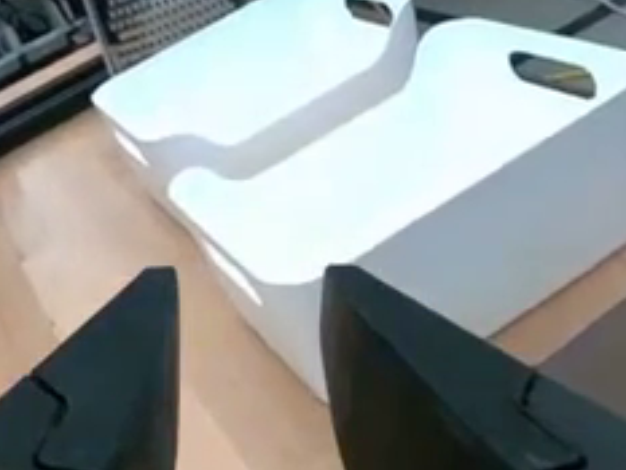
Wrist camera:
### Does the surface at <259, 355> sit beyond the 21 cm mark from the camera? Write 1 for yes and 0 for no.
1

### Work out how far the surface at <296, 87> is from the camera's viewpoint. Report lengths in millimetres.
542 mm.

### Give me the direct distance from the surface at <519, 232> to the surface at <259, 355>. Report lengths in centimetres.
14 cm.

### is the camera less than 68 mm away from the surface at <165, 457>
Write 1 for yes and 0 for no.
0

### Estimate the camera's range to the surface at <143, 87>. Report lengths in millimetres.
568 mm.

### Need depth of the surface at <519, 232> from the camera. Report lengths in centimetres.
38 cm.

